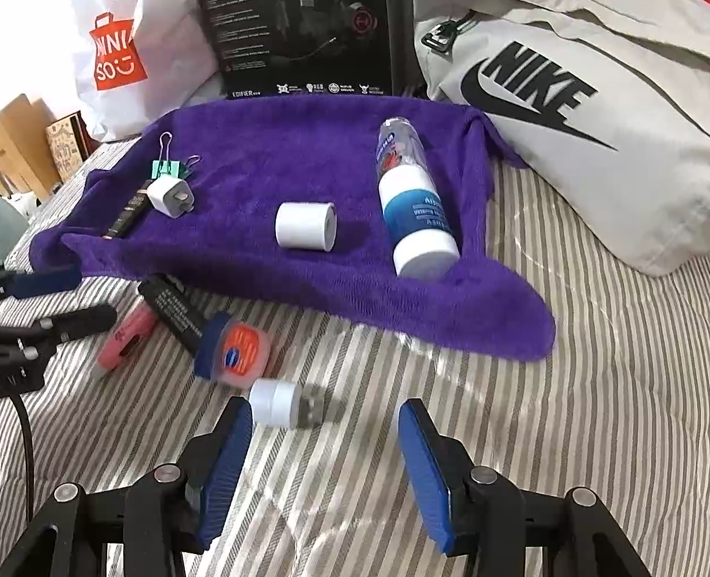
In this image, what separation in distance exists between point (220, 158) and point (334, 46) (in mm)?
170

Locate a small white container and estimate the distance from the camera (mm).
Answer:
(284,402), 149 mm

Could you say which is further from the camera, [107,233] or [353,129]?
[353,129]

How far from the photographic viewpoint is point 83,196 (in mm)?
256

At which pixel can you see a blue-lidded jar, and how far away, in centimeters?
(235, 353), 16.5 centimeters

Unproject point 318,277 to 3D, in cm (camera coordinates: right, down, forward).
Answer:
(-1.8, -0.5, 17.1)

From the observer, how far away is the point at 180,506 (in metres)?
0.06

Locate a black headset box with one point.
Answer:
[295,10]

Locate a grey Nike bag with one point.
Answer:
(606, 96)

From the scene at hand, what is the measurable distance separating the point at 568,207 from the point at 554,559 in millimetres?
262

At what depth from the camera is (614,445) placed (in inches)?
5.42

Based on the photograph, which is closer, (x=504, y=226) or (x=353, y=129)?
(x=504, y=226)

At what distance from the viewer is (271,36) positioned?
12.21 inches

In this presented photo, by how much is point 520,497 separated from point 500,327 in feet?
0.36

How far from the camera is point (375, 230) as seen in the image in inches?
9.06

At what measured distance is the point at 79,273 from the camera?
195 mm

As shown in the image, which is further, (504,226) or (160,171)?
(160,171)

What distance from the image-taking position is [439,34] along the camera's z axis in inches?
10.34

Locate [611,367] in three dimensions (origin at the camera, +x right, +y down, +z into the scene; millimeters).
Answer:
(152, 42, 164)

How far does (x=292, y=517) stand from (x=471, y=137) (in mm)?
273

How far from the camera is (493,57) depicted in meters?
0.22
